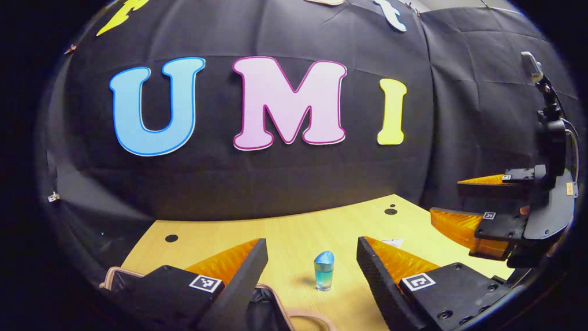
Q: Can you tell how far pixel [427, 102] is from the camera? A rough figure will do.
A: 69 cm
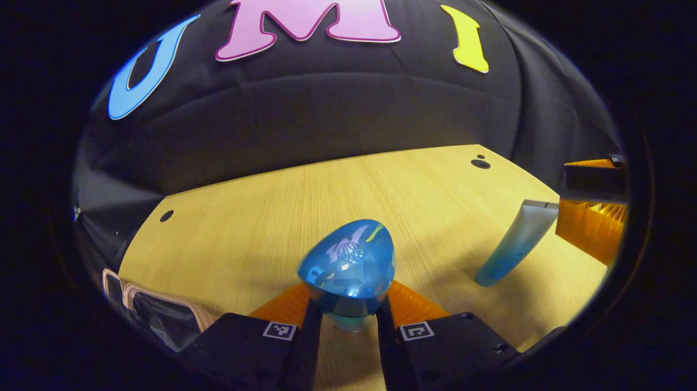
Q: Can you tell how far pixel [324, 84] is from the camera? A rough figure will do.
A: 31 cm
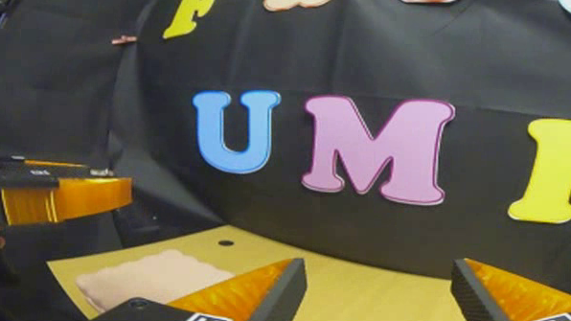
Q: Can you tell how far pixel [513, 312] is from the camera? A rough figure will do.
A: 6 cm
